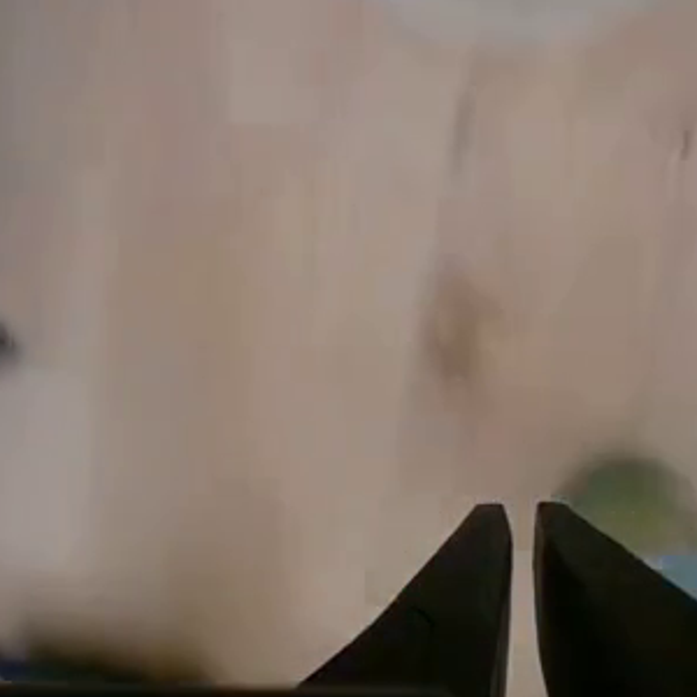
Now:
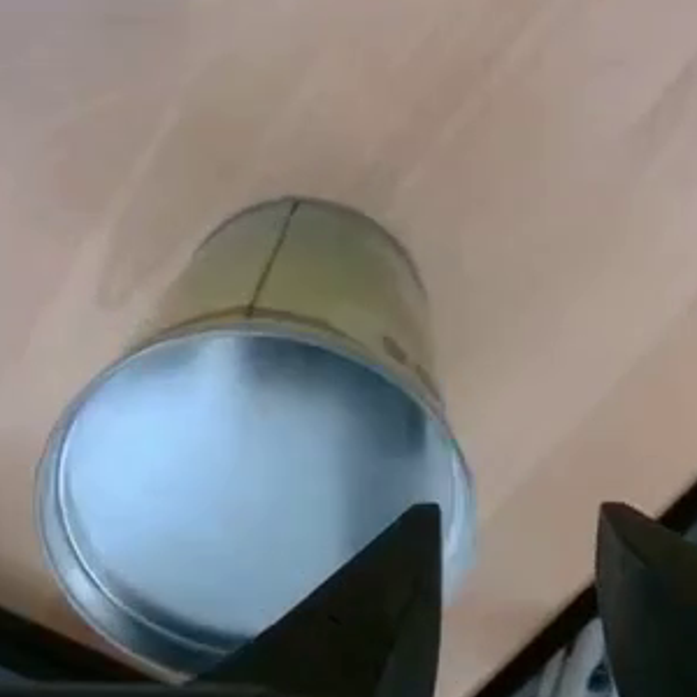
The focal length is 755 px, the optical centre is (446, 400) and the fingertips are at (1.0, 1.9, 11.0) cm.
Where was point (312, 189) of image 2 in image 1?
[603, 446]
